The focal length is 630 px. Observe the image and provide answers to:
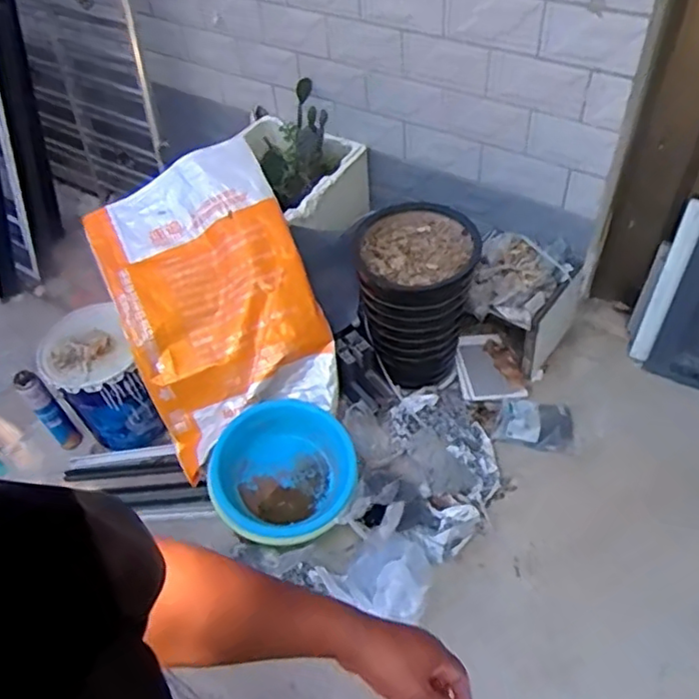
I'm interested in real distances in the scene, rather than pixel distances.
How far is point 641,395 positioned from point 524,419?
34.3 cm

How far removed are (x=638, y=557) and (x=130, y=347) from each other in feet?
4.518

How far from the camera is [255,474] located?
1685 mm

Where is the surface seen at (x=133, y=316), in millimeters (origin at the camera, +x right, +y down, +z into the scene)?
(-569, -86, 1660)

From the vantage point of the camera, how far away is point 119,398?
171.2cm

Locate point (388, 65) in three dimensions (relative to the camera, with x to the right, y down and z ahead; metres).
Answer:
(0.110, -0.811, 1.798)

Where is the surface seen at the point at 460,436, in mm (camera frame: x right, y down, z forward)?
(305, 238, 1734)

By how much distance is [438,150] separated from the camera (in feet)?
6.127

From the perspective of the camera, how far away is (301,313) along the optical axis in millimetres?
1673

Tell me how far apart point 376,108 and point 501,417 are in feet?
3.227

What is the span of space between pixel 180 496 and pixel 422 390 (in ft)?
2.444

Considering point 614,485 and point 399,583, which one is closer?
point 399,583

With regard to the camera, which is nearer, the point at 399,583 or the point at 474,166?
the point at 399,583

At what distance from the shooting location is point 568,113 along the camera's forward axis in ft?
5.172

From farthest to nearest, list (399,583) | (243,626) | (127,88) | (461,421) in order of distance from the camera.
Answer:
(127,88) > (461,421) > (399,583) > (243,626)

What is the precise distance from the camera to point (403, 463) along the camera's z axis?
1721 millimetres

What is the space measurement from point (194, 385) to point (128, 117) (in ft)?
4.531

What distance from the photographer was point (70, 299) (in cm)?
254.4

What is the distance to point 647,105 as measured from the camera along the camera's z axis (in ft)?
5.063

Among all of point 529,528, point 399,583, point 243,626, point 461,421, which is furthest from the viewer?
point 461,421

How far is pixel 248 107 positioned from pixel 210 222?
0.612 meters

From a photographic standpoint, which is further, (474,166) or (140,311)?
(474,166)

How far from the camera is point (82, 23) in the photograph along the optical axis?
2235 millimetres
